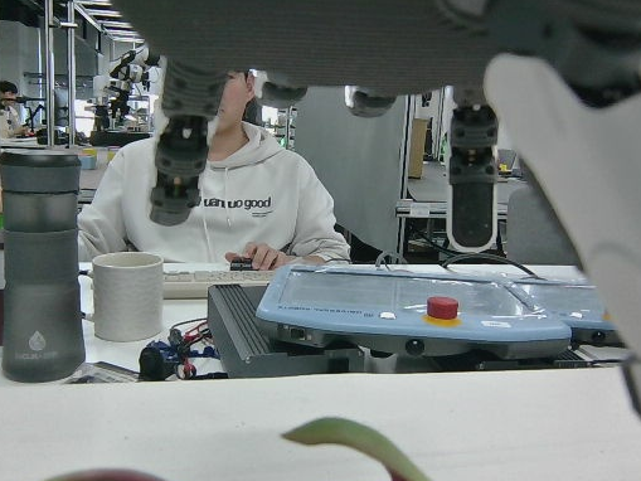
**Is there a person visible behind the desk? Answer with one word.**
Yes

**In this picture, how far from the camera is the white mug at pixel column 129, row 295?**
69.1 centimetres

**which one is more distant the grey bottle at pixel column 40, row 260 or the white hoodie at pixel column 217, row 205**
the white hoodie

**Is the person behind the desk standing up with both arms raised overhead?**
No, the person is seated with their arms down at the desk.

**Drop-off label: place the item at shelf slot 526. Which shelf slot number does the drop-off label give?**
Slot 526

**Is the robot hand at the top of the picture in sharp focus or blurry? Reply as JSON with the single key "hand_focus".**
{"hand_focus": "blurry"}

